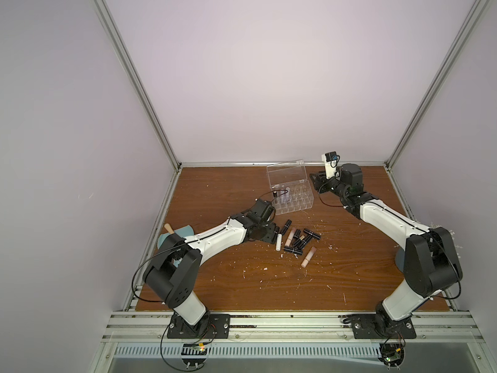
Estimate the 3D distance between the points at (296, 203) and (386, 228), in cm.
52.9
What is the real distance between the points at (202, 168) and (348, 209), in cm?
86.3
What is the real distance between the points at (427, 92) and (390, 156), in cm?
36.7
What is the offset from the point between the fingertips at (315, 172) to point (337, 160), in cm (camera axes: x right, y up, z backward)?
5.1, 3.6, 12.9
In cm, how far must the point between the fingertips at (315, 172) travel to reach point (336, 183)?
14.6
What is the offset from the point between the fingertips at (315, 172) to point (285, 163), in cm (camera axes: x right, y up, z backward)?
-10.8, 4.8, -13.7
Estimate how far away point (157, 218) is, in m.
1.09
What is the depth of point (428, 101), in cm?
94.8
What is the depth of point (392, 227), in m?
0.55
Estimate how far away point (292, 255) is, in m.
0.91
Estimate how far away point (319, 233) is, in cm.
96.8
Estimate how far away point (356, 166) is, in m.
0.70
